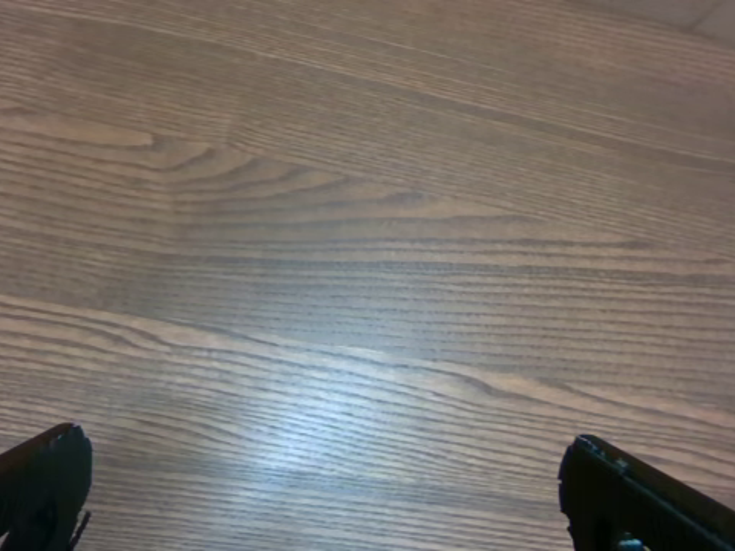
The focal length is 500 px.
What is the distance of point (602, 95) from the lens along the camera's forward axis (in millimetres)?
444

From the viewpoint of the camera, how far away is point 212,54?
349 mm

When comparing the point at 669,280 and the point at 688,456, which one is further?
the point at 669,280

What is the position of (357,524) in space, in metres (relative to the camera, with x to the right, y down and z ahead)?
(-0.006, 0.133, 0.265)

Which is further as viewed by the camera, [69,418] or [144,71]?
[144,71]

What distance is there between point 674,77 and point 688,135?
0.216 ft

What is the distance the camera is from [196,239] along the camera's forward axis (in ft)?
0.97

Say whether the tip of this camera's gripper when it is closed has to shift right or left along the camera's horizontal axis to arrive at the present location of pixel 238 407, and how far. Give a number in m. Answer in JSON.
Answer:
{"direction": "left", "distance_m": 0.063}

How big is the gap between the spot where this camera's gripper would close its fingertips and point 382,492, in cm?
20.0

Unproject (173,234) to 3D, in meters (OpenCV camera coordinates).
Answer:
(-0.118, -0.025, 0.293)

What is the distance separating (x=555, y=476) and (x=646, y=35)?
0.42 meters

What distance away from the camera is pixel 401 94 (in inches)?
15.10

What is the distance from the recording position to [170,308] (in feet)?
0.91

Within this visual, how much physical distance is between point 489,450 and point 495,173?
19.8 centimetres

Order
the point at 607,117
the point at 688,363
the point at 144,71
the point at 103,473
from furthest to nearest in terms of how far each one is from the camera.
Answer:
the point at 607,117 > the point at 688,363 > the point at 144,71 > the point at 103,473

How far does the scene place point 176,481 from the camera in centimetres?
24.7

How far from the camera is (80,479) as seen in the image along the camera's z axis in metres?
0.09

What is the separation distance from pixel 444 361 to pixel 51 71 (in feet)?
1.04

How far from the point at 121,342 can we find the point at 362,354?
13.7 cm

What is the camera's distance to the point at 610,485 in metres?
0.08

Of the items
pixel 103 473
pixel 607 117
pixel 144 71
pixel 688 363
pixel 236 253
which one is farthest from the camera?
pixel 607 117

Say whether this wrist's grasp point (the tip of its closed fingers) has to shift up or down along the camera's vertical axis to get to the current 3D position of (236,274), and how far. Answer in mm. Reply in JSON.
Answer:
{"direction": "up", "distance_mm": 34}

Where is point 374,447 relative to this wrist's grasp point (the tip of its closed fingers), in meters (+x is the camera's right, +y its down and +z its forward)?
(0.012, 0.064, 0.188)

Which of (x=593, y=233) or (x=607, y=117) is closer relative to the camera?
(x=593, y=233)

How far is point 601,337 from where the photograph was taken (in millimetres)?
353

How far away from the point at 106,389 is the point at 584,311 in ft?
1.01

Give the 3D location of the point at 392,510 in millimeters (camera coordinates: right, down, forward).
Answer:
(13, 129, 273)
